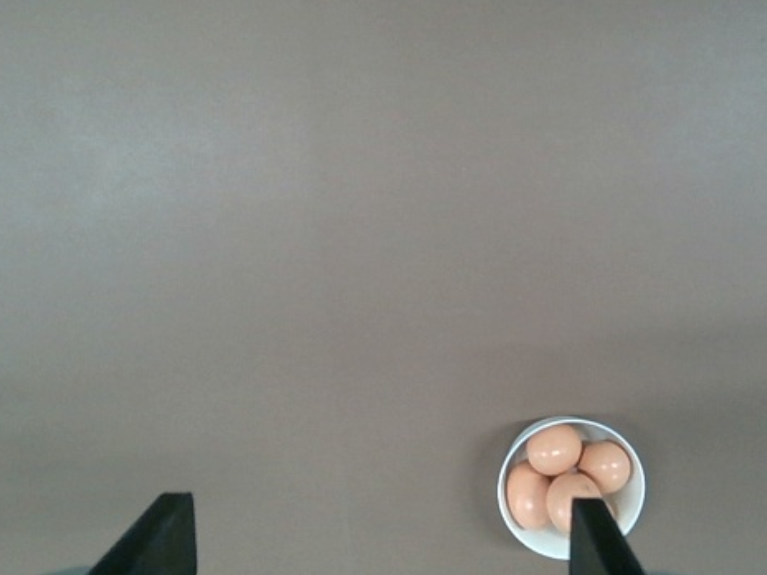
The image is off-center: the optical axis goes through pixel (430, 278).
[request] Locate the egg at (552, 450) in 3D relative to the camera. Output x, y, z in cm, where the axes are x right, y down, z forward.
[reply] 9.7, 13.5, 50.3
